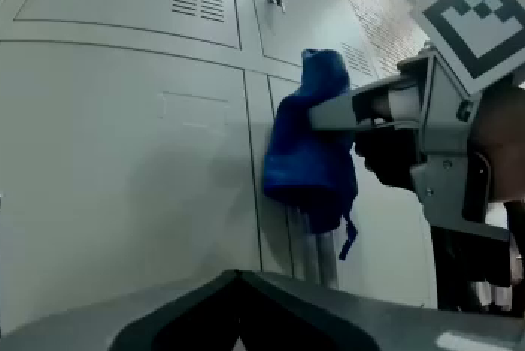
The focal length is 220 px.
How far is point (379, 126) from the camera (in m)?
0.150
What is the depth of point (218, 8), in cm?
26.4
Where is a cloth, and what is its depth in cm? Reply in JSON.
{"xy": [307, 168], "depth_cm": 18.6}
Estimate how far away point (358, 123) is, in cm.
16.0
